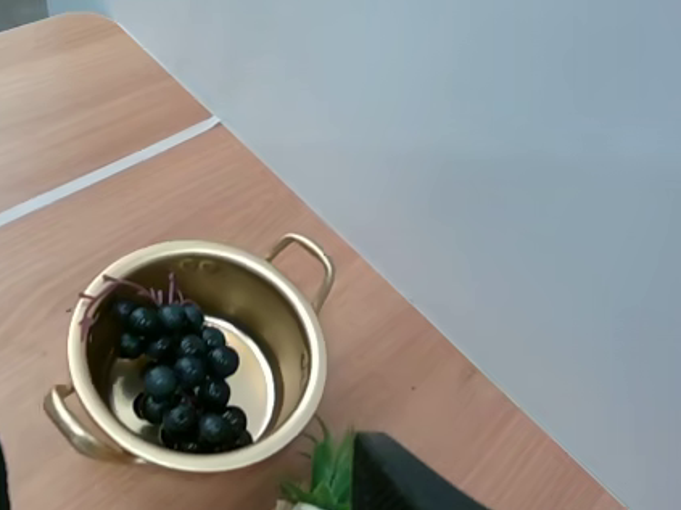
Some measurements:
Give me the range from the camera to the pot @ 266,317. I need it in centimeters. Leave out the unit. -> 45.8
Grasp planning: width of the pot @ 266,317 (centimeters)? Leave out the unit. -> 16.4
